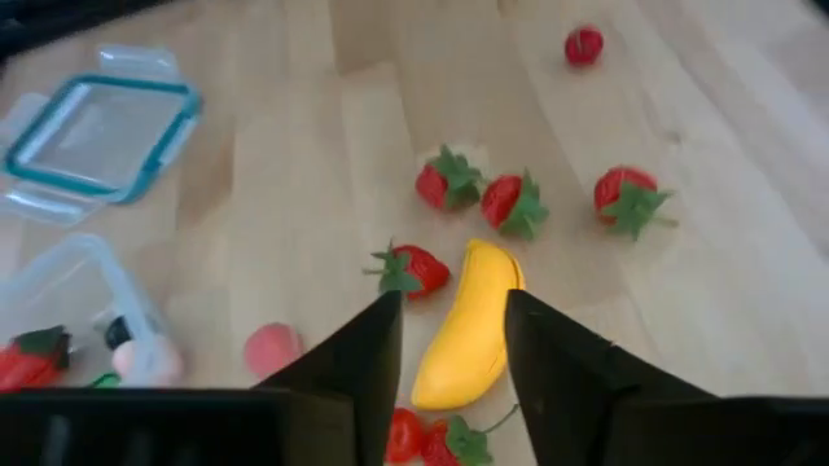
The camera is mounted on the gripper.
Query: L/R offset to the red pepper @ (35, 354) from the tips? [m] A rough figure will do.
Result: Left 0.24 m.
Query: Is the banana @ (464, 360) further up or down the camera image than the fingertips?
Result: Down.
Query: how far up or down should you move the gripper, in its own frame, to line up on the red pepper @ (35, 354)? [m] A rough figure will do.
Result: Down 0.10 m.
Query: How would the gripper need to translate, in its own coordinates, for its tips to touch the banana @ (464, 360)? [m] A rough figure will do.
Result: Right 0.01 m, then down 0.07 m, then forward 0.07 m.
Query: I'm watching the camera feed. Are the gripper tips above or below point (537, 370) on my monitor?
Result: Above.
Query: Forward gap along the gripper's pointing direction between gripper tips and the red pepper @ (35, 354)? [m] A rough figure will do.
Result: Around 0.11 m.
